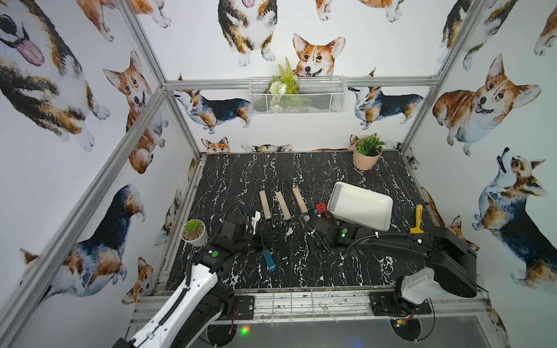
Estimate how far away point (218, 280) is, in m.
0.553
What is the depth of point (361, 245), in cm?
55.4
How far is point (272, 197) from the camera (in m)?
1.052
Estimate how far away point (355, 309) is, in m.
0.754
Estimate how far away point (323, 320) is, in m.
0.729
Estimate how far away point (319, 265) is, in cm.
84.9
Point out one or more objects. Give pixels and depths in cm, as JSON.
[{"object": "beige plier", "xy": [266, 207], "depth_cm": 98.6}, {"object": "black plier", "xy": [280, 236], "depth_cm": 72.4}, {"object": "small white potted succulent", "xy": [194, 232], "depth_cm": 84.8}]
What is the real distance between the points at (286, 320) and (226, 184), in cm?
65.6
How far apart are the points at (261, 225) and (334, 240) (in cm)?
41.6
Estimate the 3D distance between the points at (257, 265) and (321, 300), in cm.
27.2
